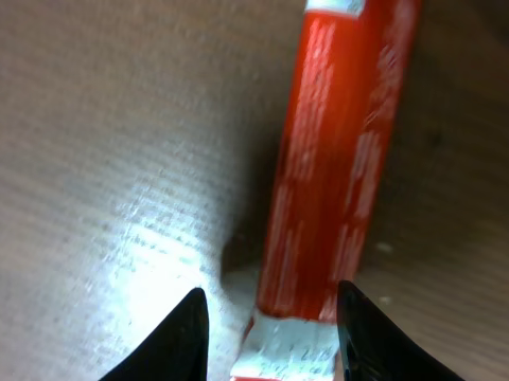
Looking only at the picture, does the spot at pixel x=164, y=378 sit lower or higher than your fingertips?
lower
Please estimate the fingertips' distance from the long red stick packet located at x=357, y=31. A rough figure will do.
0.08 m
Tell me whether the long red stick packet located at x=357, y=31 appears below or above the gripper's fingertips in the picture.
above
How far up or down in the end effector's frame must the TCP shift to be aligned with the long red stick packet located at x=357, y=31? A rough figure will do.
up by 0.07 m
